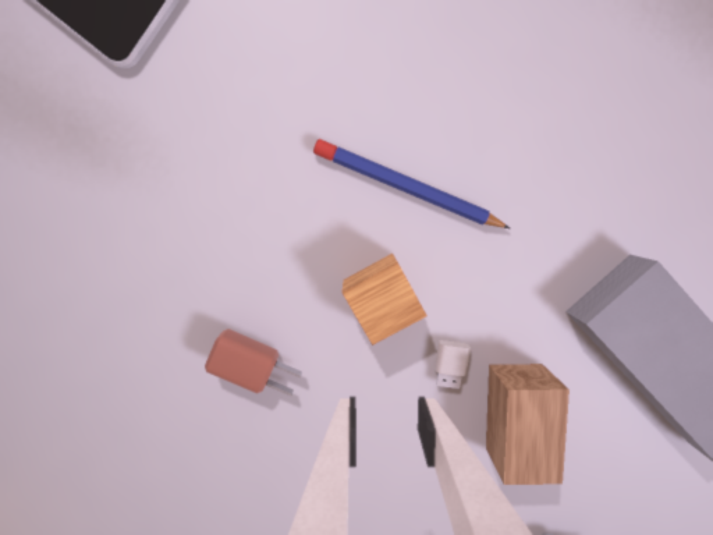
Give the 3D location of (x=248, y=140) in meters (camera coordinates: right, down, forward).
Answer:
(-0.061, -0.072, 0.253)

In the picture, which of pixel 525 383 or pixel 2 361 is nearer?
pixel 525 383

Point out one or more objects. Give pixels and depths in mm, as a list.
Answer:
- charger (247, 362): 254 mm
- pencil (405, 184): 249 mm
- block (527, 424): 246 mm
- cube (382, 298): 235 mm
- plug (451, 362): 266 mm

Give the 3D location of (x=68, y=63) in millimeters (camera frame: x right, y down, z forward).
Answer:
(-157, -111, 246)

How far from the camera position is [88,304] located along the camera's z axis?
26.9 cm

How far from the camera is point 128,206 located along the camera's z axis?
10.21 inches

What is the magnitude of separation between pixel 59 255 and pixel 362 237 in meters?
0.18

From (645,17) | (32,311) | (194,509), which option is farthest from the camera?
(194,509)

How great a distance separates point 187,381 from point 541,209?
0.24 meters

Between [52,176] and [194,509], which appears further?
[194,509]

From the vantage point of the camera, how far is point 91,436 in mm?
285

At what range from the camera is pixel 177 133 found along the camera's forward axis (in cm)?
25.2

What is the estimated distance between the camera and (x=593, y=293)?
0.26 meters

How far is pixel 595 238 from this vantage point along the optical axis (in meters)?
0.26

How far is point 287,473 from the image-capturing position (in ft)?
0.95

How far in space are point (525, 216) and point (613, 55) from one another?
3.83 inches

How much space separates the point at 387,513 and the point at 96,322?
22.0 centimetres

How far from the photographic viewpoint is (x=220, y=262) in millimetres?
265
